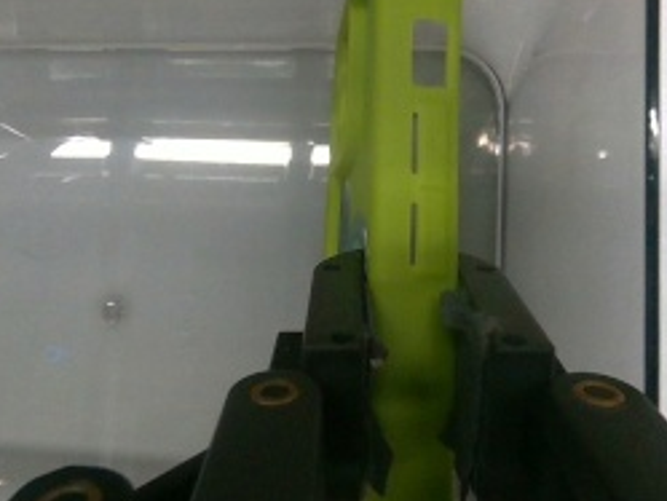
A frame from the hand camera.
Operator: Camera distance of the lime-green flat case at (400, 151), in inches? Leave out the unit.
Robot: 3.5
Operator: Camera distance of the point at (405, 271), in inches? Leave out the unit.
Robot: 3.5
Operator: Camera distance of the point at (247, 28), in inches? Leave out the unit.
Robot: 7.1
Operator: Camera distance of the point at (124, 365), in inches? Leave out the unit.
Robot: 6.7
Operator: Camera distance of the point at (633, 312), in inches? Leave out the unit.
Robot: 6.2
